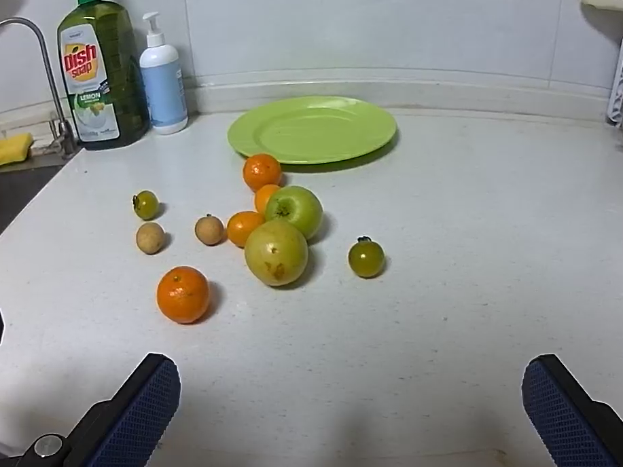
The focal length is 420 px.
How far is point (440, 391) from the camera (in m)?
0.250
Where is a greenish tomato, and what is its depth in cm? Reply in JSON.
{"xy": [365, 253], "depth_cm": 32.6}
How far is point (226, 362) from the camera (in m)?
0.268
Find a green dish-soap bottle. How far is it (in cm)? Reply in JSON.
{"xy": [101, 79], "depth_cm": 48.8}
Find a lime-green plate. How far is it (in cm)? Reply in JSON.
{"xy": [301, 127], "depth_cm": 56.7}
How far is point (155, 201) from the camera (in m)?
0.402
